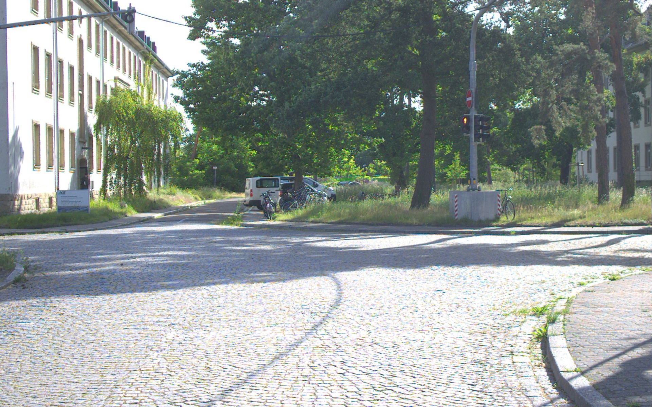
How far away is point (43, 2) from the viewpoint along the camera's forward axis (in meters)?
51.7

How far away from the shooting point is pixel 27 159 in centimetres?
4829

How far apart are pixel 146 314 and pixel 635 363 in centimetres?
603

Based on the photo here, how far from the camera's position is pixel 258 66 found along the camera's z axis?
54.1 metres

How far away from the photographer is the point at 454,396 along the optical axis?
8.47 meters

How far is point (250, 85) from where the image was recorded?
54.8 m

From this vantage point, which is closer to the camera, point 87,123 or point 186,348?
point 186,348

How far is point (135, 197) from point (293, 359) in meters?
53.2

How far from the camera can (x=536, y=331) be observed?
12.2 metres

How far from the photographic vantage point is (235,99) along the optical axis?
56.2 meters

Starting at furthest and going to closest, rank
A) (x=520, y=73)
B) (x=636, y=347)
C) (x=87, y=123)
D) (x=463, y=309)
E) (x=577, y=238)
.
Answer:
(x=87, y=123) → (x=520, y=73) → (x=577, y=238) → (x=463, y=309) → (x=636, y=347)

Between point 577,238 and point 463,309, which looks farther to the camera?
point 577,238

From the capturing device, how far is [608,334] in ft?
35.7

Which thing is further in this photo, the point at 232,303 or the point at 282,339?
the point at 232,303

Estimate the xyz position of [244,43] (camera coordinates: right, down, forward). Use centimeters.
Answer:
(-374, -730, 5477)

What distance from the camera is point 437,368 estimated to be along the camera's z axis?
384 inches

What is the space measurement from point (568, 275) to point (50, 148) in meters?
38.3

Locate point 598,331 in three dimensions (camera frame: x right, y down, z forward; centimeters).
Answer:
(265, 126, 1123)

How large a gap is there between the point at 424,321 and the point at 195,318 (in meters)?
2.53

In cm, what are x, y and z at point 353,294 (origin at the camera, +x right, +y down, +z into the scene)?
(39, 126, 1545)

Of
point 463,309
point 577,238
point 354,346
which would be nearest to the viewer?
point 354,346

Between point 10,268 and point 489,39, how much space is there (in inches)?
934

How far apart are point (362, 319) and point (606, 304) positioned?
3.02m
